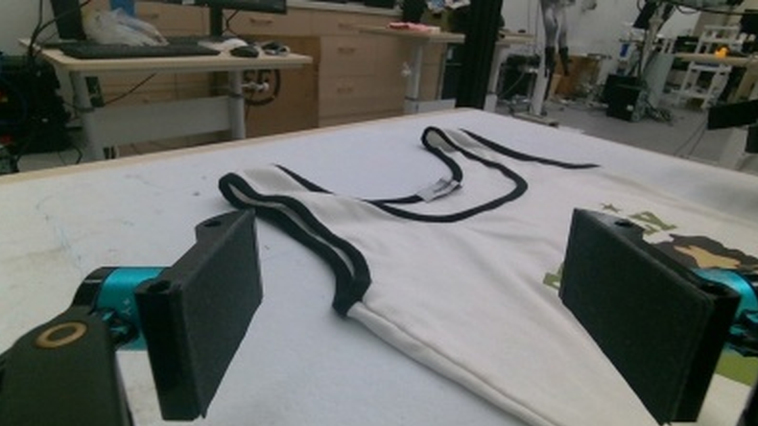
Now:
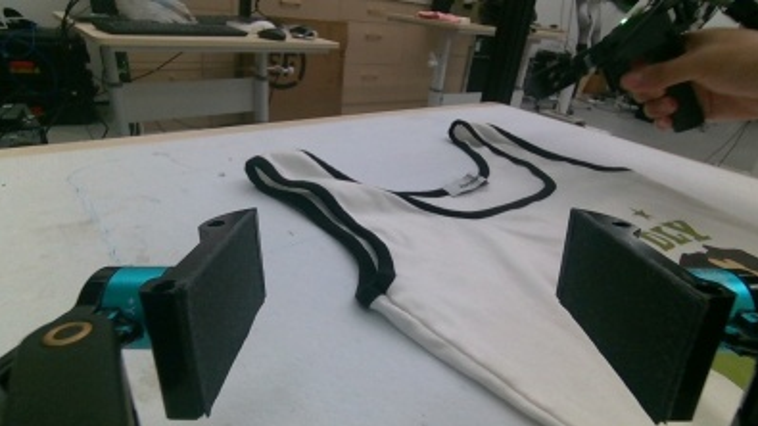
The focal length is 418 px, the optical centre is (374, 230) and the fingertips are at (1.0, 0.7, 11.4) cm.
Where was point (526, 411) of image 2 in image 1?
[503, 406]
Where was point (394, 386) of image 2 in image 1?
[372, 391]
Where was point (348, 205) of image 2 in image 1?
[323, 216]
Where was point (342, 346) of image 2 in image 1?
[320, 355]
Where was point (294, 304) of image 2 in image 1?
[271, 317]
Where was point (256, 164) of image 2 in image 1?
[229, 181]
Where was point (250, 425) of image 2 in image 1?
out of view
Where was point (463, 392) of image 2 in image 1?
[441, 392]
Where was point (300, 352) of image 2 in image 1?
[278, 364]
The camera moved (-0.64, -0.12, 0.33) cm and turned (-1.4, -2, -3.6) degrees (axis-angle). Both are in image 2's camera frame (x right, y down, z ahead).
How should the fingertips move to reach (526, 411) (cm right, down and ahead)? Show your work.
Same point in image 1: (503, 406)
Lens distortion: small
With the camera's turn undone = (503, 406) rotated by (1.4, 2, 3.6) degrees = (507, 404)
Parallax in x = 507 - 526 = -19 px
Pixels from centre = 507 - 374 = 133 px
Depth = (focal length * move right - pixels from centre * move ahead) / parallax = (418 * (-0.64) - 133 * 0.33) / (-19) = (-267.52 - 43.89) / (-19) = -311.41 / (-19) = 16.4 cm
Right of the camera = (x - centre x) * depth / focal length = (526 - 374) * 16.4 / 418 = 6.0 cm
Down from the camera = (y - centre y) * depth / focal length = (411 - 230) * 16.4 / 418 = 7.1 cm
From the fingertips = (right, down, depth) - fingertips = (6.0, 7.1, 16.4) - (1.0, 0.7, 11.4) = (5.0, 6.4, 5.0) cm
Is that point where the fingertips would close? no
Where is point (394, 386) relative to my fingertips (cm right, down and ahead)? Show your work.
Same point in image 1: (372, 391)
Lens distortion: small
With the camera's turn undone = (372, 391) rotated by (1.4, 2, 3.6) degrees = (377, 379)
Parallax in x = 377 - 394 = -17 px
Pixels from centre = 377 - 374 = 3 px
Depth = (focal length * move right - pixels from centre * move ahead) / parallax = (418 * (-0.64) - 3 * 0.33) / (-17) = (-267.52 - 0.99) / (-17) = -268.51 / (-17) = 15.8 cm
Right of the camera = (x - centre x) * depth / focal length = (394 - 374) * 15.8 / 418 = 0.8 cm
Down from the camera = (y - centre y) * depth / focal length = (386 - 230) * 15.8 / 418 = 5.9 cm
From the fingertips = (right, down, depth) - fingertips = (0.8, 5.9, 15.8) - (1.0, 0.7, 11.4) = (-0.2, 5.2, 4.4) cm
Is that point where the fingertips would close? no
